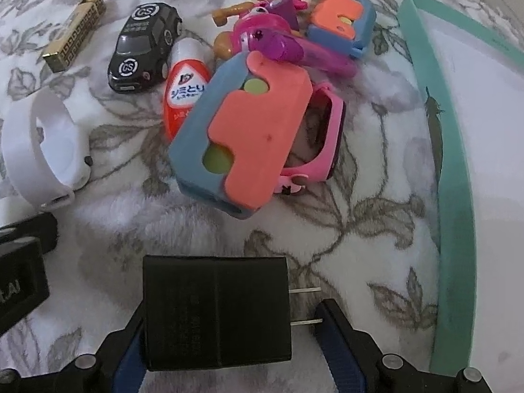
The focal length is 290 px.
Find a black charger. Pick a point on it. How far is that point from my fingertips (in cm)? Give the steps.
Where the fingertips would meet: pixel (237, 307), depth: about 12.9 cm
Black charger: pixel (212, 311), depth: about 9.4 cm
Forward = object depth - fingertip depth = 9.4 - 12.9 = -3.5 cm
Right of the fingertips: about -0.8 cm
Down from the fingertips: about -0.8 cm
Total distance = sqrt(forward^2 + right^2 + down^2) = sqrt((-3.5)^2 + (-0.8)^2 + (-0.8)^2) = 3.7 cm
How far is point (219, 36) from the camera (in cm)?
13.8
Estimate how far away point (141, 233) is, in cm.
13.2
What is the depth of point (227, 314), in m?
0.094
